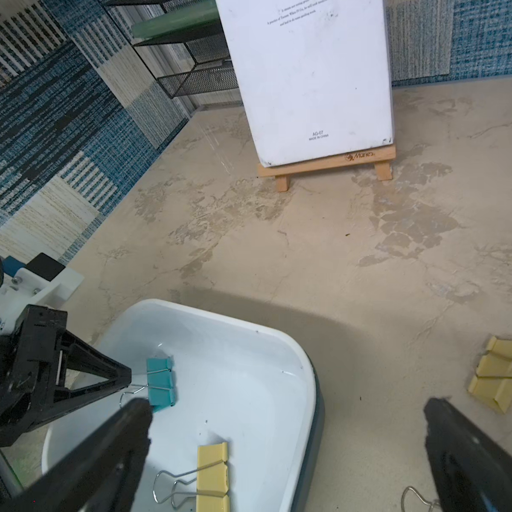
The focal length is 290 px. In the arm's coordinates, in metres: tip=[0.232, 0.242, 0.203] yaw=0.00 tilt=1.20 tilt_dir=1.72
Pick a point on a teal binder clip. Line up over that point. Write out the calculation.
Teal binder clip: pixel (160, 382)
Going straight down, the gripper lands at: (370, 478)
Gap right in the image ≈ -0.209 m
Gap up in the image ≈ 0.081 m
Image right, in the arm's axes = (cos(yaw), sin(yaw)) = (cos(0.00), sin(0.00)) = (1.000, 0.000)
Image up, in the arm's axes = (-sin(yaw), cos(yaw)) = (0.000, 1.000)
Move = gap right × image right + gap up × image up = -0.209 × (1.000, 0.000) + 0.081 × (0.000, 1.000) = (-0.209, 0.081) m
Goal = tip + move = (0.232, 0.242) + (-0.209, 0.081) = (0.023, 0.323) m
Distance to move = √((-0.209)² + 0.081²) = 0.224 m
Already lined up (within 0.02 m)? 0.224 ≥ 0.02, so no
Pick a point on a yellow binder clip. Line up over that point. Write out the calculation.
Yellow binder clip: pixel (212, 470)
Going straight down, the gripper lands at: (370, 478)
Gap right in the image ≈ -0.128 m
Gap up in the image ≈ 0.005 m
Image right, in the arm's axes = (cos(yaw), sin(yaw)) = (cos(0.00), sin(0.00)) = (1.000, 0.000)
Image up, in the arm's axes = (-sin(yaw), cos(yaw)) = (0.000, 1.000)
Move = gap right × image right + gap up × image up = -0.128 × (1.000, 0.000) + 0.005 × (0.000, 1.000) = (-0.128, 0.005) m
Goal = tip + move = (0.232, 0.242) + (-0.128, 0.005) = (0.104, 0.247) m
Distance to move = √((-0.128)² + 0.005²) = 0.128 m
Already lined up (within 0.02 m)? 0.128 ≥ 0.02, so no
